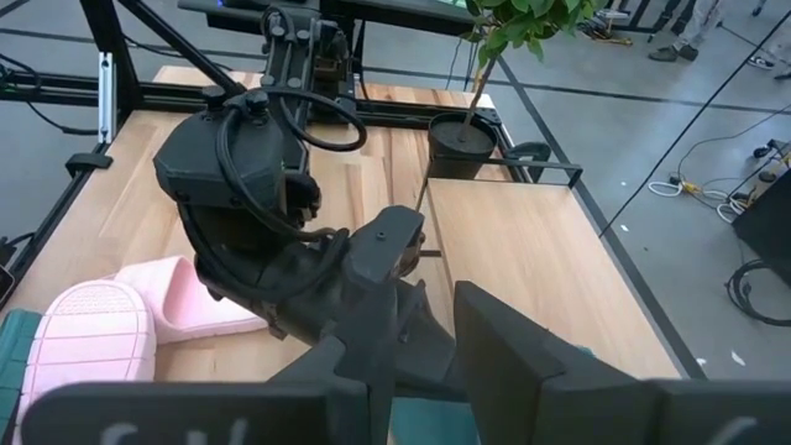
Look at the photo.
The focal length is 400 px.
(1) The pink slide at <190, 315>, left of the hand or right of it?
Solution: left
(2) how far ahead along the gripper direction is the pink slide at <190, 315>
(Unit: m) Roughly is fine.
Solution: 0.29 metres
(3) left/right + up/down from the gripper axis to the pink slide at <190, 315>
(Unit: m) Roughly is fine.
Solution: 0.24 metres to the left, 0.20 metres down
